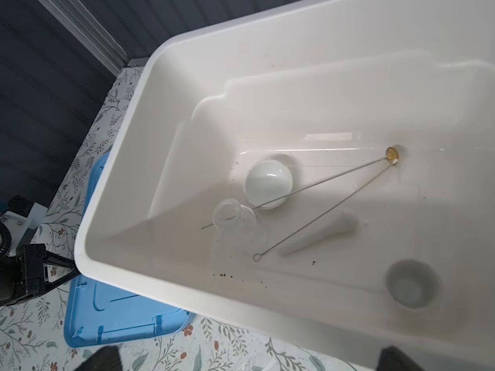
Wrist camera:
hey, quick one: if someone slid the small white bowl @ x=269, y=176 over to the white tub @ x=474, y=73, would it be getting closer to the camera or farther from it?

closer

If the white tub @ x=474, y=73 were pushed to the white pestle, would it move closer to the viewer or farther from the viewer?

farther

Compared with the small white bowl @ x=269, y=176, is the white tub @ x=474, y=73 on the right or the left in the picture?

right

